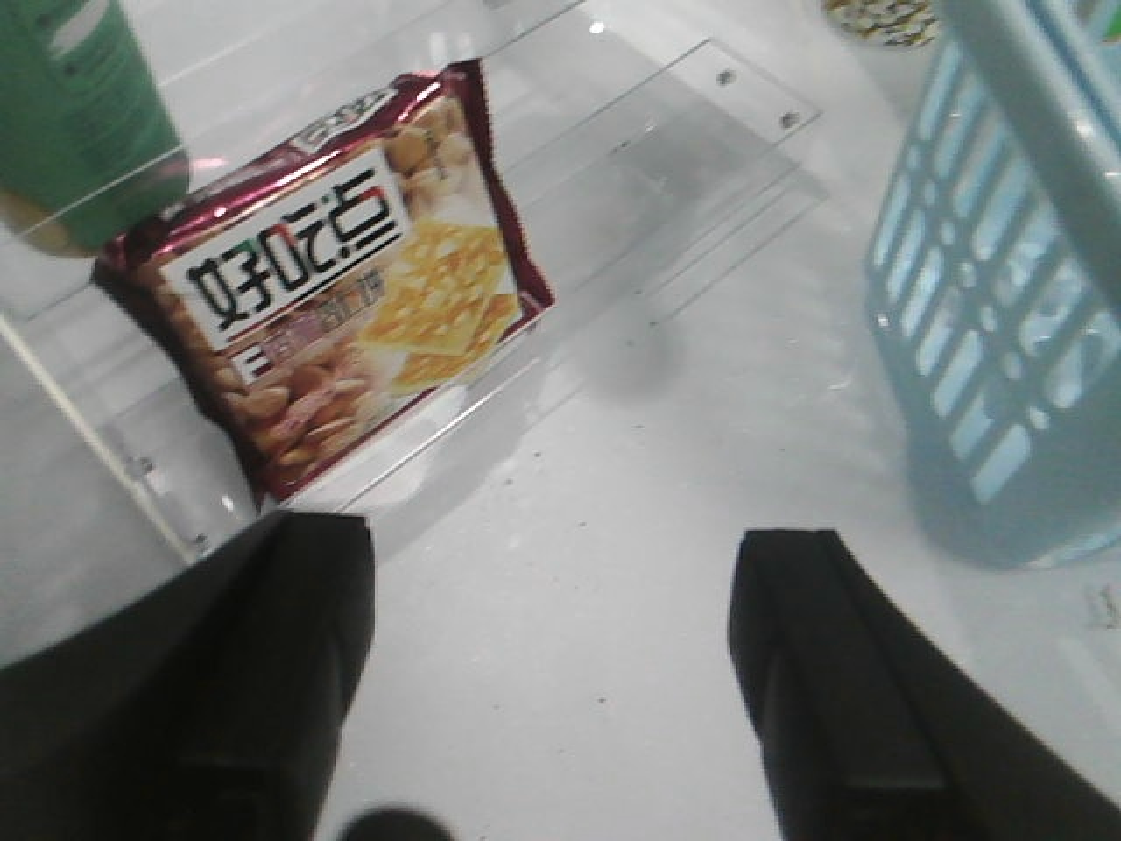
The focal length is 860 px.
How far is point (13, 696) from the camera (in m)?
0.070
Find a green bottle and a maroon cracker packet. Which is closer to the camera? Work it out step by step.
Green bottle: at (88, 127), depth ≈ 26.0 cm
Maroon cracker packet: at (352, 272), depth ≈ 30.5 cm
Compare the depths: 26.0 < 30.5
Closer to the camera: green bottle
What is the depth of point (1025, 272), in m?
0.263
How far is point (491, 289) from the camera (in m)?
0.354
